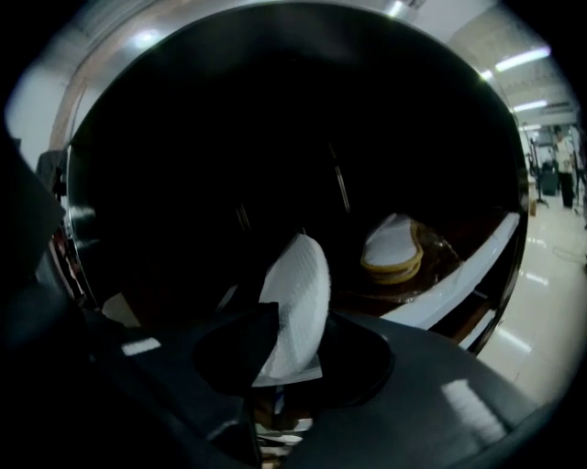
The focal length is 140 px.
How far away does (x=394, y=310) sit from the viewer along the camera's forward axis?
0.108m

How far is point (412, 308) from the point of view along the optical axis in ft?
0.329

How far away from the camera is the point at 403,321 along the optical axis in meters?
0.092

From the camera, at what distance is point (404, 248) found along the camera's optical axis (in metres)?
0.154

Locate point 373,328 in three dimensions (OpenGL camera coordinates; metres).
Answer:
(0.033, -0.040, -0.047)

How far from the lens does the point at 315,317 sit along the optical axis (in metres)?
0.075

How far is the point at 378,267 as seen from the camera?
0.152 metres

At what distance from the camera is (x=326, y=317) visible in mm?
76

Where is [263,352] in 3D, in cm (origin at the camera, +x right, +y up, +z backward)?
(-2.1, -7.8, -7.3)

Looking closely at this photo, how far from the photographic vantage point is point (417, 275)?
136mm
